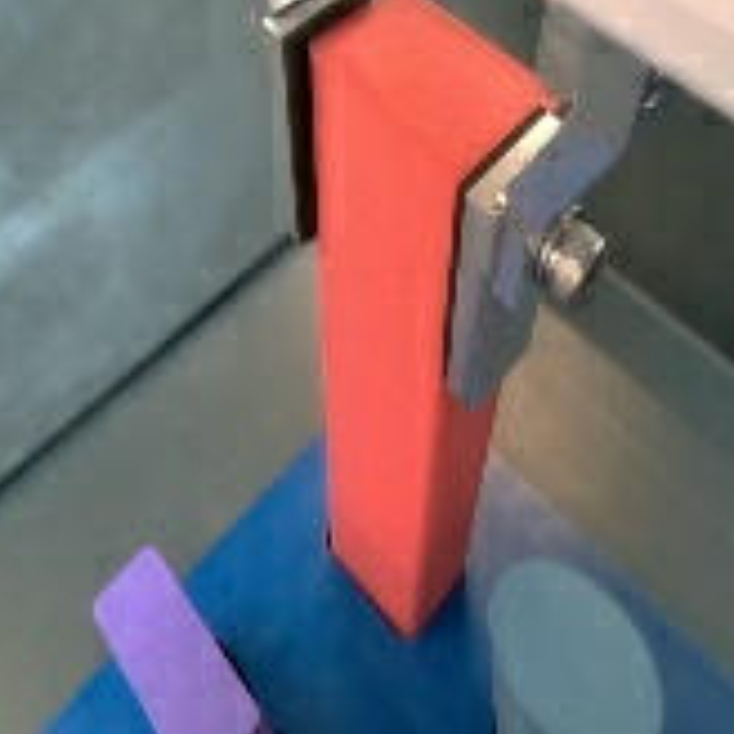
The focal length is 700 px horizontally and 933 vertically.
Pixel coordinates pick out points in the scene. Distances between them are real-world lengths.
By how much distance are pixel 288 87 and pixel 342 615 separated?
137 millimetres

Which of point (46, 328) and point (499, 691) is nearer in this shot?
point (499, 691)

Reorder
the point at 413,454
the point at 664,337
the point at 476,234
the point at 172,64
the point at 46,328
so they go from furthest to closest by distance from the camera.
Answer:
1. the point at 172,64
2. the point at 46,328
3. the point at 664,337
4. the point at 413,454
5. the point at 476,234

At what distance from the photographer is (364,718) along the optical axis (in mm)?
207

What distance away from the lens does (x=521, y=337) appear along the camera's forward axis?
134 mm

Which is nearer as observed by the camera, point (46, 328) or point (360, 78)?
point (360, 78)

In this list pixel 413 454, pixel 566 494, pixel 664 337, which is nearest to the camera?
pixel 413 454

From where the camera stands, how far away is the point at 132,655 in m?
0.173

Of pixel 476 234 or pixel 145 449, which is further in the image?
pixel 145 449

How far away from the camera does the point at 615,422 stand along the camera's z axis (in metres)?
0.301

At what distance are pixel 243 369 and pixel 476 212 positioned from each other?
10.09 inches

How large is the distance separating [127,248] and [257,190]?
0.073 m

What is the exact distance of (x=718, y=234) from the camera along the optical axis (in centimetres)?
29.3

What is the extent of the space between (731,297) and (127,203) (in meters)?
0.290

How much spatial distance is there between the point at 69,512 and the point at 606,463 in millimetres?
245

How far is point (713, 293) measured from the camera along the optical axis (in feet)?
0.991

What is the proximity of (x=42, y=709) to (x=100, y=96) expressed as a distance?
22.6cm

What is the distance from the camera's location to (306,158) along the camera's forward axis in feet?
0.461

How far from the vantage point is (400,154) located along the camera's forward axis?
0.396 ft

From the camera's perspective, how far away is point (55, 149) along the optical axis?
13.97 inches

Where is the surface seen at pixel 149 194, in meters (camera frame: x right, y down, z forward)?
(-0.114, -0.068, 0.369)

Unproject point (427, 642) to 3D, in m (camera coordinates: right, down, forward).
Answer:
(0.019, 0.065, 0.216)

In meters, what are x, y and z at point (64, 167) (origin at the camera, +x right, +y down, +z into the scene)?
(-0.153, -0.076, 0.356)
